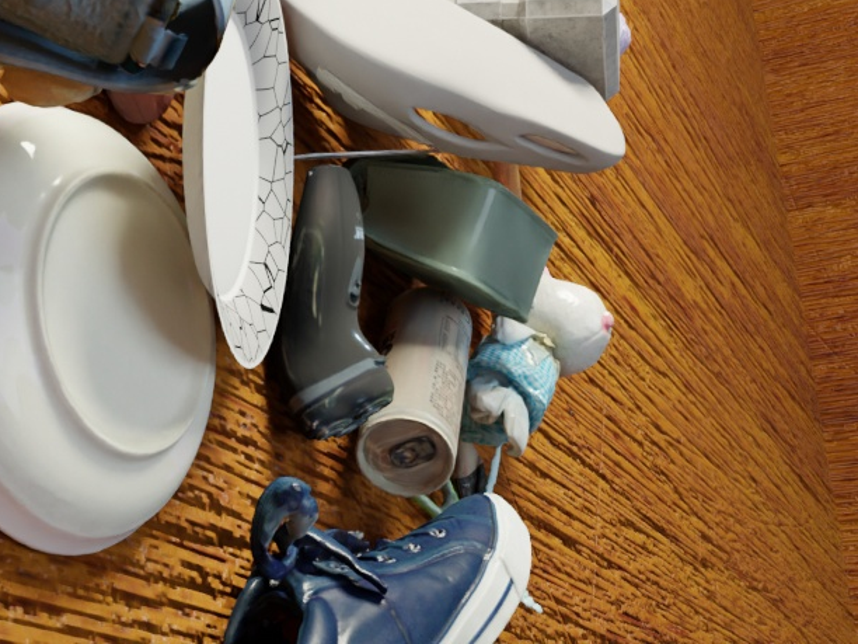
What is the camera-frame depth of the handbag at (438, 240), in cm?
78.3
